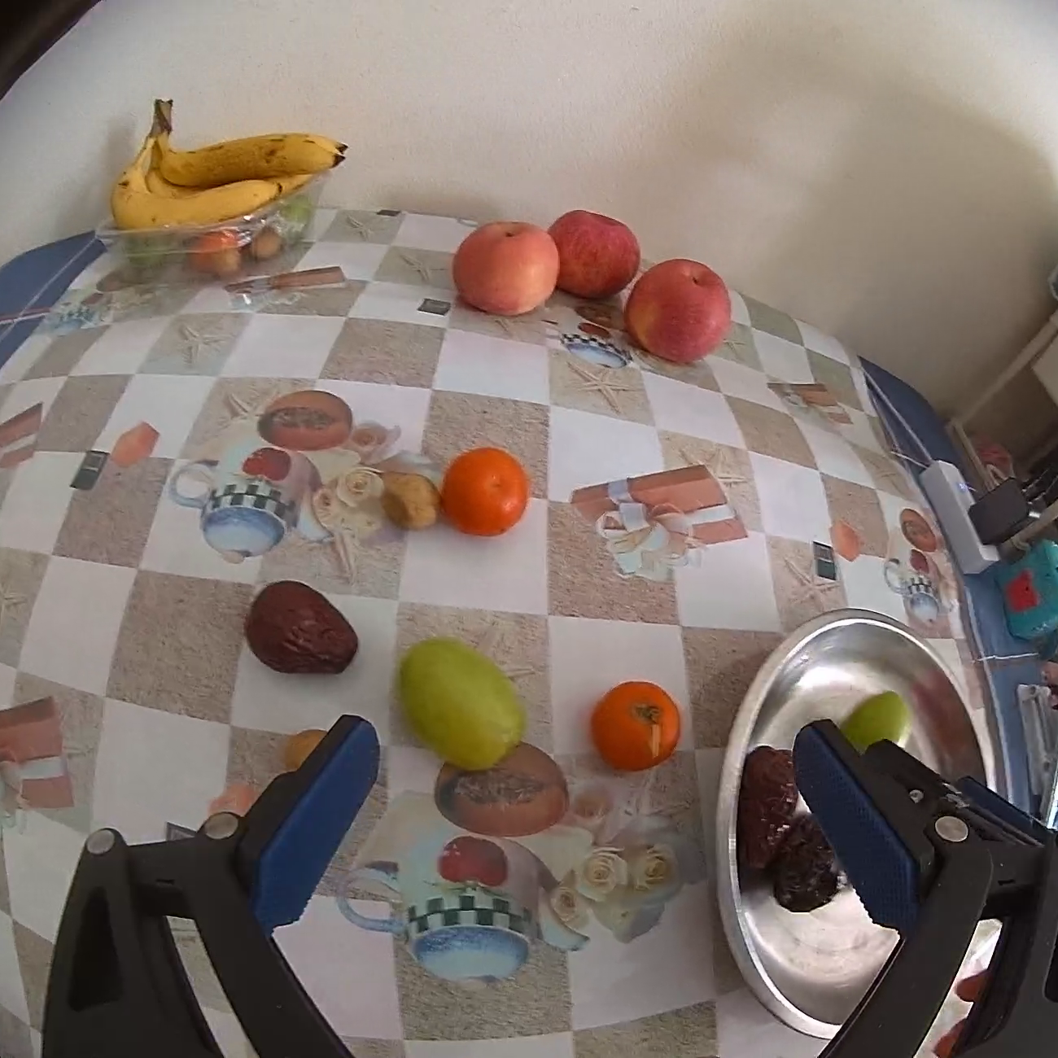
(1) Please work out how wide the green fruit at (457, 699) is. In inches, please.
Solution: It's about 1.9 in across.
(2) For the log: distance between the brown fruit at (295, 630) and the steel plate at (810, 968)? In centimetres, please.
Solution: roughly 27.5 cm
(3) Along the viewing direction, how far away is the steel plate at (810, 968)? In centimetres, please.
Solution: It's 16.9 cm away.
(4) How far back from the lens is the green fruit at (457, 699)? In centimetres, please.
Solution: Looks like 15.6 cm.
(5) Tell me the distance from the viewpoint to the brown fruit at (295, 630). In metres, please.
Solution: 0.153 m.
